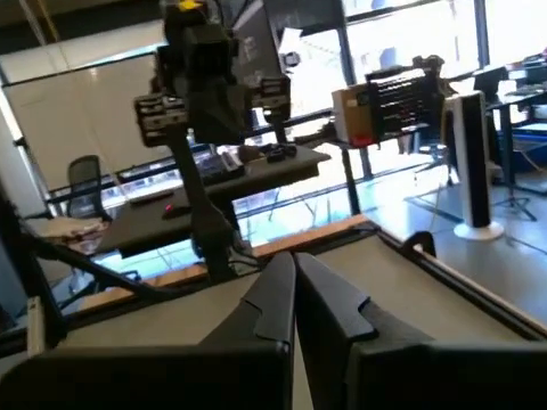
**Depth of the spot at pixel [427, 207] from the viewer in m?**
3.21 metres

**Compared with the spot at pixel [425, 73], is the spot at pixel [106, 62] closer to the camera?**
no

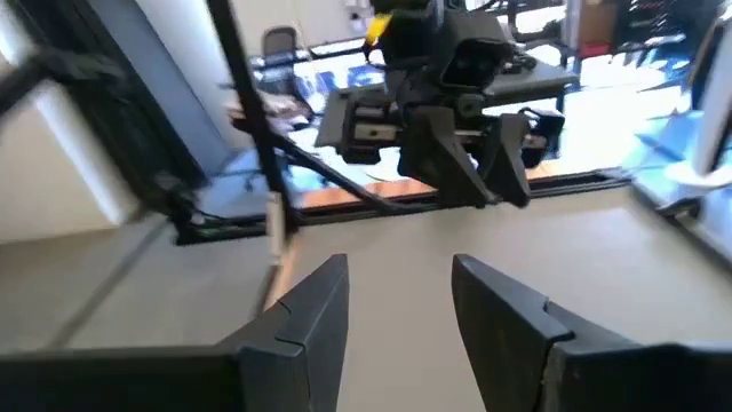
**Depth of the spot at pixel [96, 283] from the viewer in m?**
2.34 metres

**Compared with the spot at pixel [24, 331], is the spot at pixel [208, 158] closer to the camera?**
no

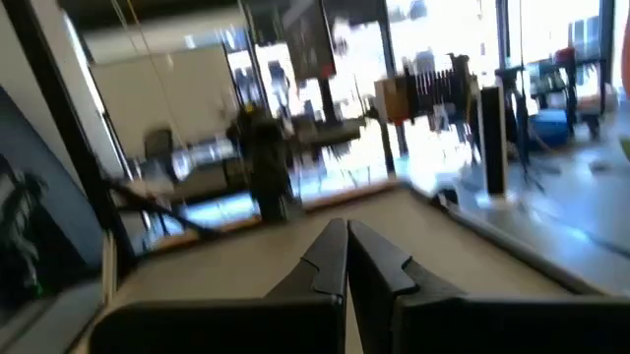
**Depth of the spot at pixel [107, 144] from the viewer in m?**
3.21 metres

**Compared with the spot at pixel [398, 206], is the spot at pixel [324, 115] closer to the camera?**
no

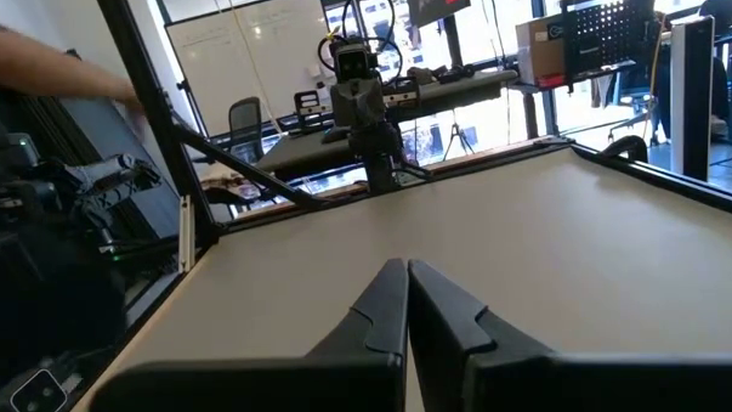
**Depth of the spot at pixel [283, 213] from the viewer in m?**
0.82 metres

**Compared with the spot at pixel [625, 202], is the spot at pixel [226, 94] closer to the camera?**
no

